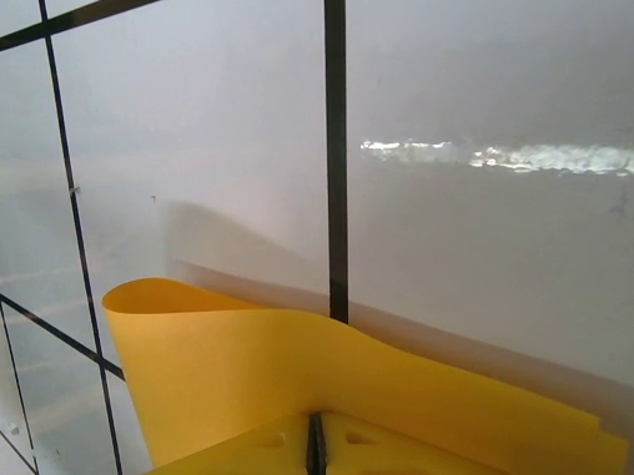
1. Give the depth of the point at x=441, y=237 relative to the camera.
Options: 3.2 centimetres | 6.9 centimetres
6.9 centimetres
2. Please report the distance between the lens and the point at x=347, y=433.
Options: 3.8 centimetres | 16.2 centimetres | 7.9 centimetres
7.9 centimetres
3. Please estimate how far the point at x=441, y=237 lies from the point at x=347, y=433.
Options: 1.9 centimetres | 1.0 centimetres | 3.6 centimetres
3.6 centimetres
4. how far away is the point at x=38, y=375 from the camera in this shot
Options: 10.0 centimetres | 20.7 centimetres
20.7 centimetres
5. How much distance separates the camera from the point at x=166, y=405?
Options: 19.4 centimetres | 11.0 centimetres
11.0 centimetres
